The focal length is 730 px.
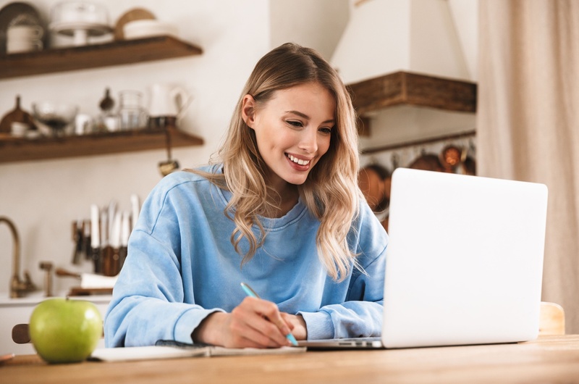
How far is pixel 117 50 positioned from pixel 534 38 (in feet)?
6.15

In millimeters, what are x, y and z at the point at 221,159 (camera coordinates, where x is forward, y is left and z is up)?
(1759, 166, 78)

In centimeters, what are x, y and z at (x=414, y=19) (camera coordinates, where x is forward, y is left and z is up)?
(314, -54, 75)

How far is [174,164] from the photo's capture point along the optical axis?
3371 millimetres

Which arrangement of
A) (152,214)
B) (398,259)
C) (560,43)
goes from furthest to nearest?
(560,43), (152,214), (398,259)

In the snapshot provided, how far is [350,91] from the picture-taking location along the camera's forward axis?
3178mm

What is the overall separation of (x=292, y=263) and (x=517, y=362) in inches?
27.8

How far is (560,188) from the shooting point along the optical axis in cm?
267

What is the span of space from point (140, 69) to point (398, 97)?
140 cm

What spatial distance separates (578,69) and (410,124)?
37.2 inches

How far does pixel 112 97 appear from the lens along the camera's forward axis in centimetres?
368

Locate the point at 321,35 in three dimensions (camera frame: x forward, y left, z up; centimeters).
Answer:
(366, -16, 79)

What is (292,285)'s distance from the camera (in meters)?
1.62

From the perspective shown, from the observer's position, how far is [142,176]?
363cm

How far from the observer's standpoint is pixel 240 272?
1581mm

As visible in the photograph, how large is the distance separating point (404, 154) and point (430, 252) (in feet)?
7.53

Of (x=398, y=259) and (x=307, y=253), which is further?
(x=307, y=253)

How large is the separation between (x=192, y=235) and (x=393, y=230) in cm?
56

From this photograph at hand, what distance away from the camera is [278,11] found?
136 inches

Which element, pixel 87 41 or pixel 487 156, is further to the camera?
pixel 87 41

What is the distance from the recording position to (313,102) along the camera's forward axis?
1.61 meters

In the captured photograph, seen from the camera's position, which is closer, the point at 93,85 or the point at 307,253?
the point at 307,253

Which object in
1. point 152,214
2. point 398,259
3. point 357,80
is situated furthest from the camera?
point 357,80
